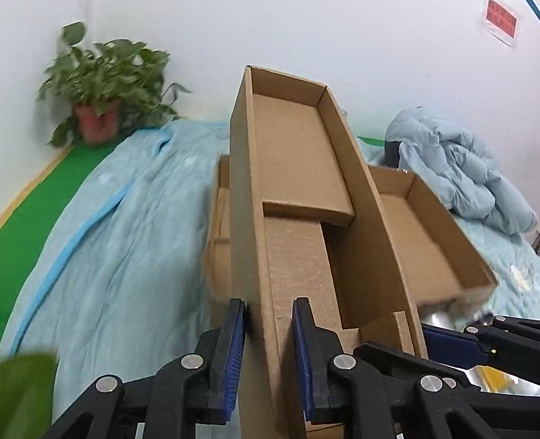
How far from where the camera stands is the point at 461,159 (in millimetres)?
638

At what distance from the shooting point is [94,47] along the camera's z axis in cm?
71.2

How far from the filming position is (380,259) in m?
0.163

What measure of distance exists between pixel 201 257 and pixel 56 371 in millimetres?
295

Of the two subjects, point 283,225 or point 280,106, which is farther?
point 280,106

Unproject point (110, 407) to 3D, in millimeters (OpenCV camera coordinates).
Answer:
(-40, 46, 52)

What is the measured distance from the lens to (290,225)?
0.596ft

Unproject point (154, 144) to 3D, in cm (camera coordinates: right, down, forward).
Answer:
(-32.3, -21.4, 74.6)

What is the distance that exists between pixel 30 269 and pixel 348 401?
1.943ft

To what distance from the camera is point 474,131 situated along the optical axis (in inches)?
43.87

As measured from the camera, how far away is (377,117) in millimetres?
1037

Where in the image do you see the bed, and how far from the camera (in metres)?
(121, 244), 0.434 metres

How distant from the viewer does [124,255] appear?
417 millimetres

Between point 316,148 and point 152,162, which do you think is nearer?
point 316,148

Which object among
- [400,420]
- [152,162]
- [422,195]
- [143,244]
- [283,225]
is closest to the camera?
[400,420]

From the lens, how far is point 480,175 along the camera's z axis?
0.617 m

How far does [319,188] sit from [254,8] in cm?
86.4

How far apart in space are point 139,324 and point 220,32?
869 mm
